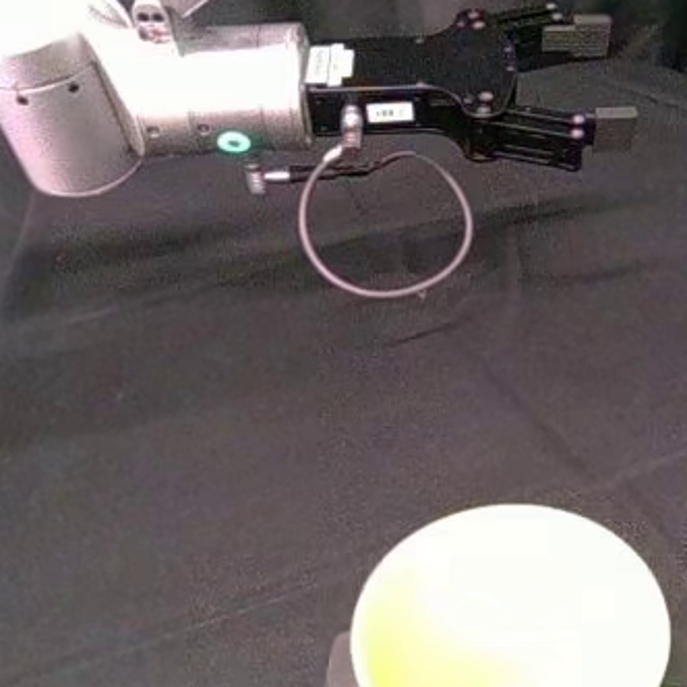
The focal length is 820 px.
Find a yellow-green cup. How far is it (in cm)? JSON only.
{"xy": [512, 628], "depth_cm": 17.9}
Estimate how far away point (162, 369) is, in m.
0.42
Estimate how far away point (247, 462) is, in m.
0.35
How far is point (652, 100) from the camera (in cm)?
70.6
